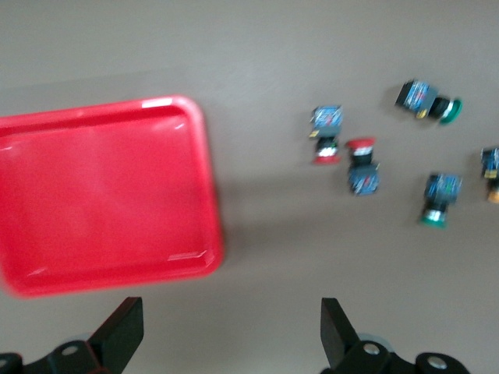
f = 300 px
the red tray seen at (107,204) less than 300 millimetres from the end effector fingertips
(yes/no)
no
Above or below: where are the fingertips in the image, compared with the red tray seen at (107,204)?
below
